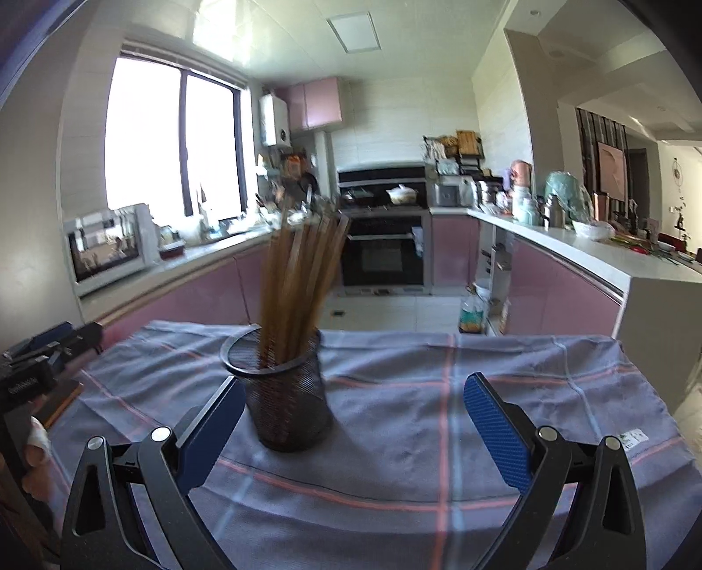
Depth-wise, how much farther is point (406,230) than point (432,337)?
approximately 191.9 cm

Is point (254,147) or point (152,332) the nearer one?
point (152,332)

Distance of point (399,140) from the lens?
approximately 244.6 cm

From this vantage point, how far off is point (205,457)?
approximately 6.9 cm

I'm wondering how far point (205,457) is from point (222,319).
approximately 106.6 cm

Point (222,319) closer than 60 cm to the lens? Reply YES or NO.
NO

